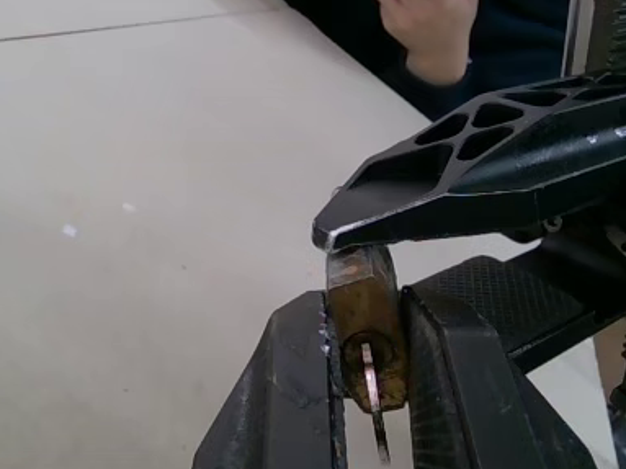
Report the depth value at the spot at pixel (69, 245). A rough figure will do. Approx. 22 centimetres.
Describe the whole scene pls Two dark gripper fingers at the bottom are closed around a small brownish block with a thin metal pin or blade pointing toward the bottom of the frame, and a black part with cut-out openings reaches in from the right. Behind them is a pale, smooth surface with a few small marks and a thin line near the top left. At the top right, part of a person's hand and dark clothing are visible.
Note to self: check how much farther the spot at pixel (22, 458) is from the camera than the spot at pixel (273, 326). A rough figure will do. Approx. 7 centimetres.
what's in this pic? Black gripper fingers are holding a small worn, brownish metallic piece with a thin metal shaft sticking out of it, above a pale, smooth surface.
